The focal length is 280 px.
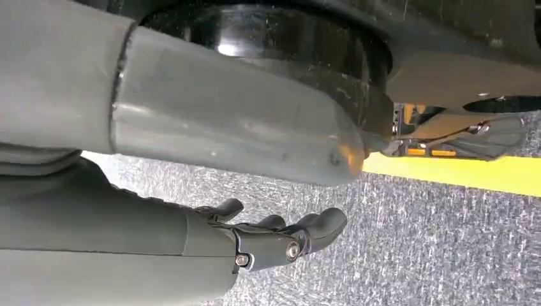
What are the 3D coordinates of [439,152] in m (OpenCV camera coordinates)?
(0.199, -0.003, 0.324)

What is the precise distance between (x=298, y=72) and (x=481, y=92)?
4.30 inches

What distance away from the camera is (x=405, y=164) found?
0.352 metres

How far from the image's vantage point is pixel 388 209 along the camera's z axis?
1.157 ft

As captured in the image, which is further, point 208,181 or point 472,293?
point 208,181

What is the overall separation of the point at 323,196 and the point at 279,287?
15.0 centimetres

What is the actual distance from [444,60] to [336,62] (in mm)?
47

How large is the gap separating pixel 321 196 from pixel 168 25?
359 mm

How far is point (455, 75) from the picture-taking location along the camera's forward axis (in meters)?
0.110

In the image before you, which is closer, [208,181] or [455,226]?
[455,226]

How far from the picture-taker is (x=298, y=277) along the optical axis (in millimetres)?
392

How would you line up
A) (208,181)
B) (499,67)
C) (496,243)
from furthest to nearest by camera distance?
(208,181)
(496,243)
(499,67)

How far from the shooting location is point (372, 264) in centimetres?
34.7

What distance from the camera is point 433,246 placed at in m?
0.315

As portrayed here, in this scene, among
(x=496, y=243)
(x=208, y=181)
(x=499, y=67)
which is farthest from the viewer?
(x=208, y=181)

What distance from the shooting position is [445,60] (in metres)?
0.097

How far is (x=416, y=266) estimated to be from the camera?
12.64 inches

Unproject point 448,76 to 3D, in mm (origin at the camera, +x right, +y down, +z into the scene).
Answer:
(72, -32, 112)

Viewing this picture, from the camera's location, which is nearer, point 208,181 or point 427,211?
point 427,211

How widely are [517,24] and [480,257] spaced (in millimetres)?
279

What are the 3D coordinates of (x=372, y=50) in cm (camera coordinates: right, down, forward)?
(3.2, -3.3, 8.7)

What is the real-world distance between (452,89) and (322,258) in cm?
30.8

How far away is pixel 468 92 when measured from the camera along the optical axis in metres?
0.132
